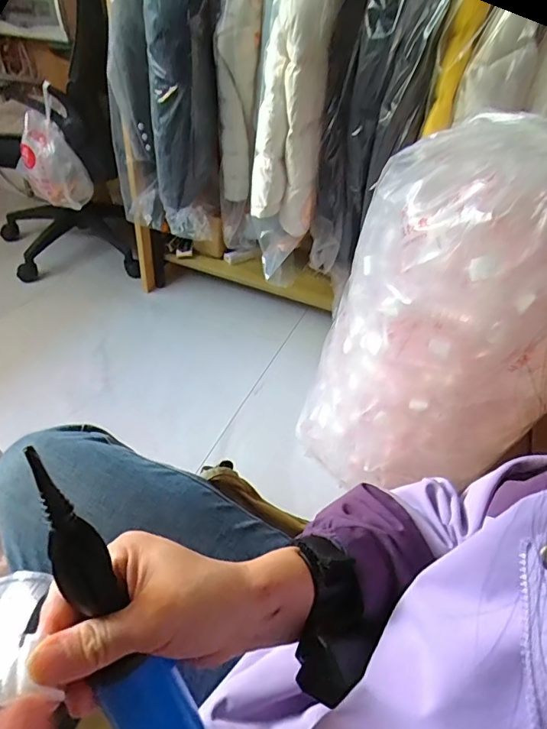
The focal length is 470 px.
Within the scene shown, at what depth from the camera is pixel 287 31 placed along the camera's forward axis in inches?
35.82

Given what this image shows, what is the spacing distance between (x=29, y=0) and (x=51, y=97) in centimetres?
55.9

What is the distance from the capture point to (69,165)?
135.1cm

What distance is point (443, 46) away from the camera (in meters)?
0.835

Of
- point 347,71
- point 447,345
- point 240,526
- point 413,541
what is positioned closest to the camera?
point 413,541

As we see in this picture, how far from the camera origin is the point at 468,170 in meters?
0.698

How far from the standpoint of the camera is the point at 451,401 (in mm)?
785

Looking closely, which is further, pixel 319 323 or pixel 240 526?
pixel 319 323

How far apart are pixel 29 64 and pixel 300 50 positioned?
55.68 inches

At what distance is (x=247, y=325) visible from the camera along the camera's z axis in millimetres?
1741

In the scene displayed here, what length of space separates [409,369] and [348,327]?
0.168 metres

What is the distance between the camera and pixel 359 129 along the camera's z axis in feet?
3.390

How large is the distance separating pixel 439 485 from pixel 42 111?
1.421 meters

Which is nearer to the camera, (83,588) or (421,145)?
(83,588)

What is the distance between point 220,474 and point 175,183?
3.082 ft

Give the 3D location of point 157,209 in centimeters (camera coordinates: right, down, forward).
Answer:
(-34.0, -45.5, 139.3)

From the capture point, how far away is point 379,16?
878 mm

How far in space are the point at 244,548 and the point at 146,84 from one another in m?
1.085

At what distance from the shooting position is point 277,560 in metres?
0.302

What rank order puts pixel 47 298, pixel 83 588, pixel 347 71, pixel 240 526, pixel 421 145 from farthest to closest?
pixel 47 298 > pixel 347 71 > pixel 421 145 > pixel 240 526 > pixel 83 588

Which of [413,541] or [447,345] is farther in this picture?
[447,345]

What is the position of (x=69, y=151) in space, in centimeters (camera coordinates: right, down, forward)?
(-57.7, -60.3, 134.3)

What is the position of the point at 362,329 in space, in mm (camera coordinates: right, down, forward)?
(160, -62, 850)
